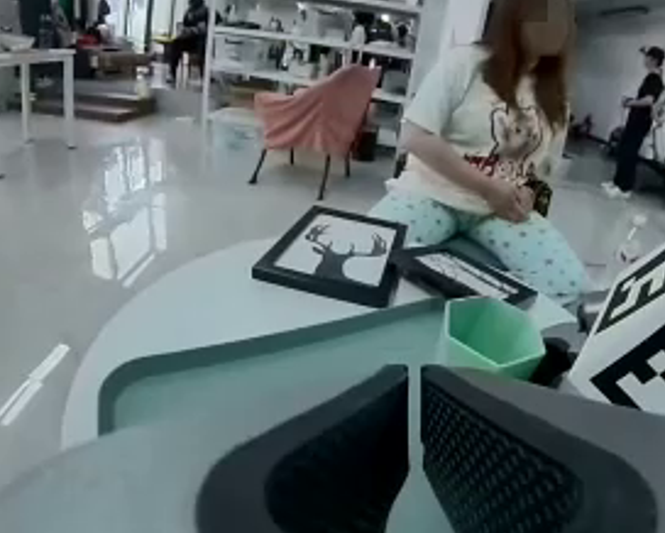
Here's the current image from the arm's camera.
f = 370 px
From the camera, how far is the cup near (x=492, y=333)? Tell me briefly. Somewhere near 0.25 m.
From the camera, how far is pixel (x=248, y=99)? Tell me briefly. Somewhere near 3.42 m.
From the camera, how far is pixel (x=385, y=341)? Tell me briefly. Somewhere near 0.35 m.
From the camera, how far is pixel (x=438, y=238)? Tell me briefly. Somewhere near 0.93 m.
From the camera, how far is pixel (x=284, y=113)? Tell me briefly. Somewhere near 2.08 m.
From the camera, how far is pixel (x=89, y=108)? Tell me briefly. Somewhere near 3.31 m.
How much more remote from the camera is pixel (x=570, y=167) than pixel (x=563, y=40)? Tell me briefly. Looks like 3.07 m.
what's the real distance the cup near (x=492, y=333) to pixel (x=284, y=113)
Tell me briefly. The distance is about 2.10 m.
